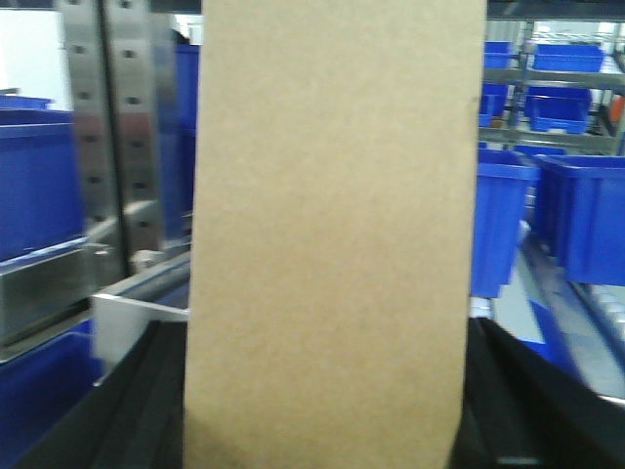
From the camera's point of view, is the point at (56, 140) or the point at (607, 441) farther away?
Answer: point at (56, 140)
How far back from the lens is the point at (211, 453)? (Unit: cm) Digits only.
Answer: 8.8
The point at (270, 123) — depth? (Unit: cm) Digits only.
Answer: 8.3
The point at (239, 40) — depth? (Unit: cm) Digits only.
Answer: 8.3
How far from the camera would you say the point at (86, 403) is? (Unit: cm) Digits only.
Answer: 7.8
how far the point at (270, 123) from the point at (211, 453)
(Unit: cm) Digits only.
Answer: 6.0
